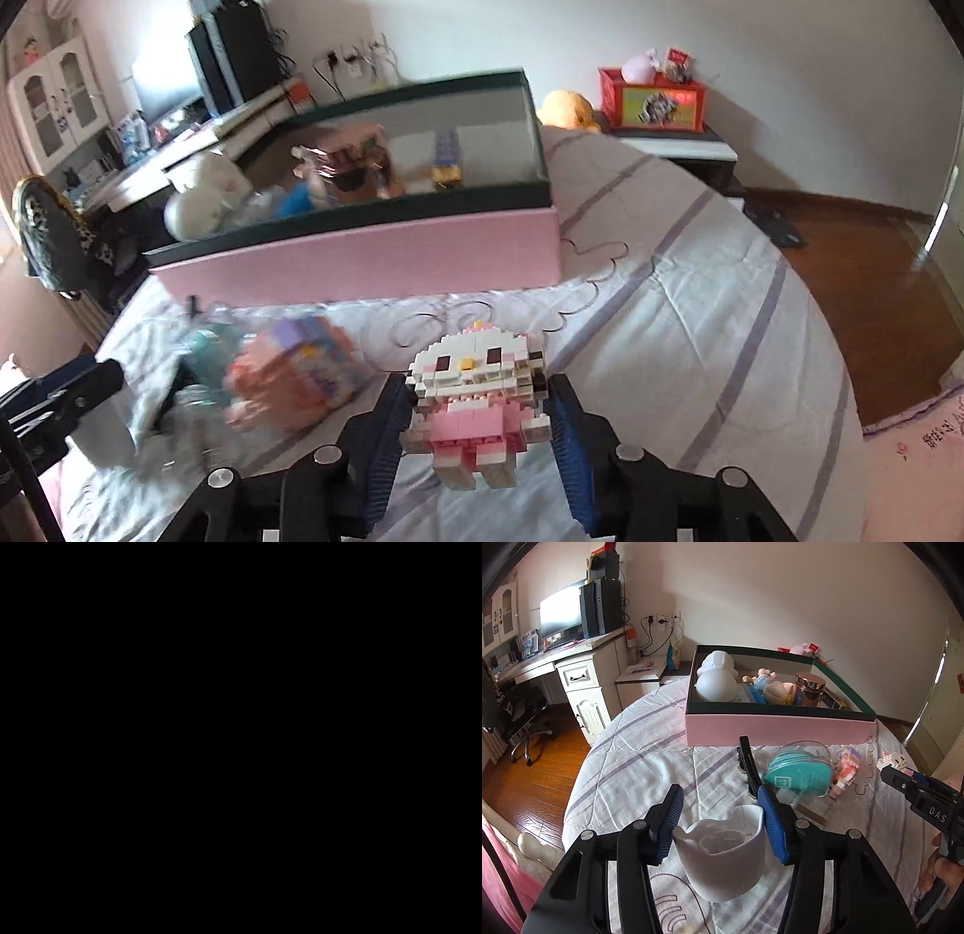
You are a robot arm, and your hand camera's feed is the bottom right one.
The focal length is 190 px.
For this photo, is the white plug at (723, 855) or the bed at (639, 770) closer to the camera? white plug
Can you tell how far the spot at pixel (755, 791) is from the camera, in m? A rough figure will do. 0.16
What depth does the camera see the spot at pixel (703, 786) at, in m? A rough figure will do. 0.17
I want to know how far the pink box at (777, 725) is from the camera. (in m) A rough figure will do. 0.20
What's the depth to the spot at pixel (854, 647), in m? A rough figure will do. 1.14
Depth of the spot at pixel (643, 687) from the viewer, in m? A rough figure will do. 0.99
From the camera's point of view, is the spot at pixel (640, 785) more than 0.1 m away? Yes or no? yes
